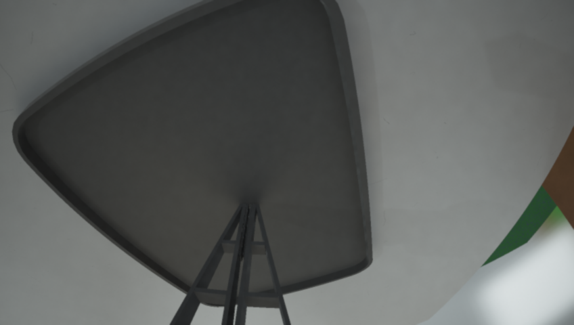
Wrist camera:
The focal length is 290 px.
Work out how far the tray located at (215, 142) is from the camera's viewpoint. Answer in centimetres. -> 12.7 cm
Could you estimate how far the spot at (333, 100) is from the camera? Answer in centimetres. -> 12.2 cm
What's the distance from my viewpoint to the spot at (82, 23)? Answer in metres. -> 0.080 m
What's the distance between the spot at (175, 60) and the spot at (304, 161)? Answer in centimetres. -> 7.9 cm
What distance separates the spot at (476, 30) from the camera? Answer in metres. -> 0.108 m
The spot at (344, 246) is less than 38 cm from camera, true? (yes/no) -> Yes
